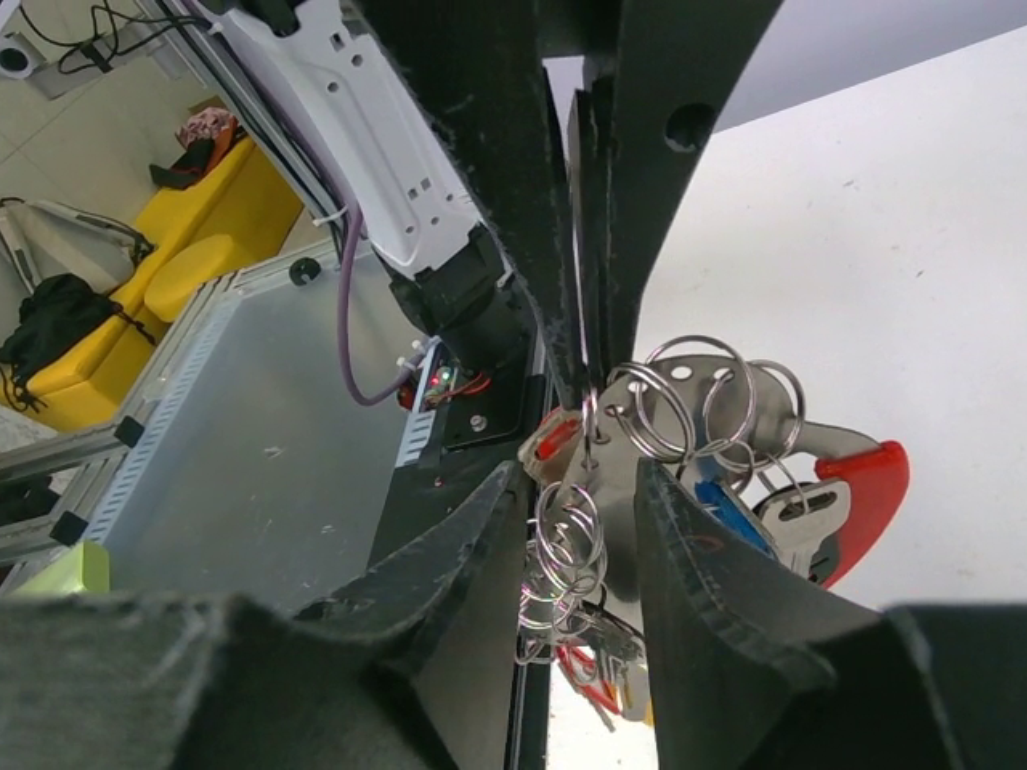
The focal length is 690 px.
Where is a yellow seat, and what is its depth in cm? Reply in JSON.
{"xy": [214, 255], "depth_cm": 238.3}
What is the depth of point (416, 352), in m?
0.65
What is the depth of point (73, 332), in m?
2.17
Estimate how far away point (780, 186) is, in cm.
61.7
